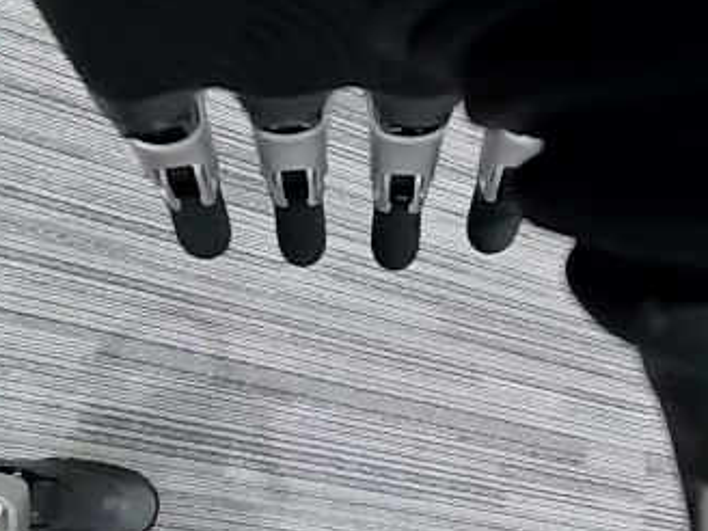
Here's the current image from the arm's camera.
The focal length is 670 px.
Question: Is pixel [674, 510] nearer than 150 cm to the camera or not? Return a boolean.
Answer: True

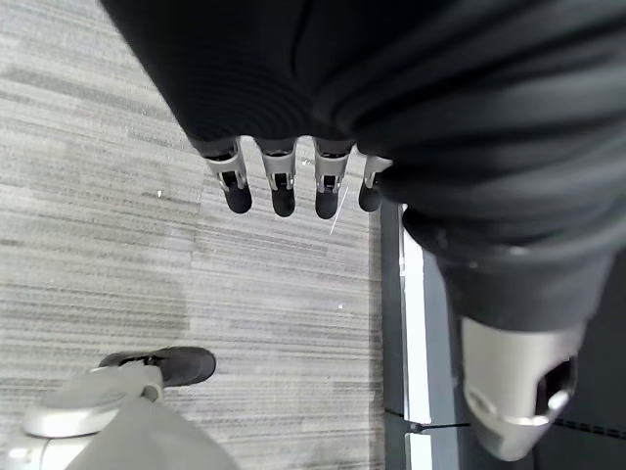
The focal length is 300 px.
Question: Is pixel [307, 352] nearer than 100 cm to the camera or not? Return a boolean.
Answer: True

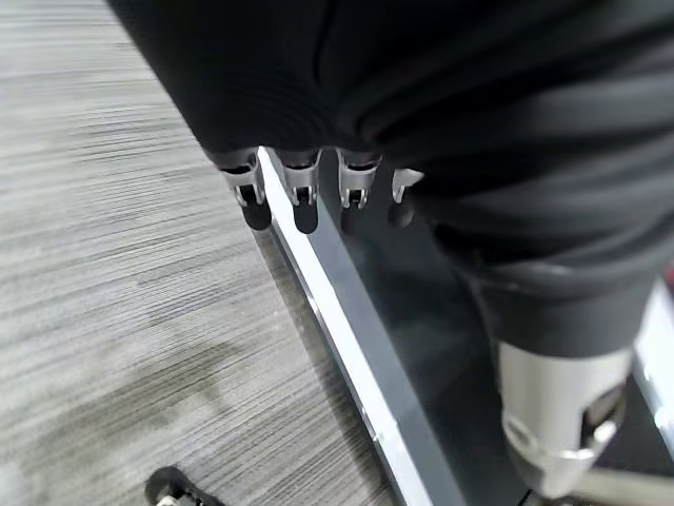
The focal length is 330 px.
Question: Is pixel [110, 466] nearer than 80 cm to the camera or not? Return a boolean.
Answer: True

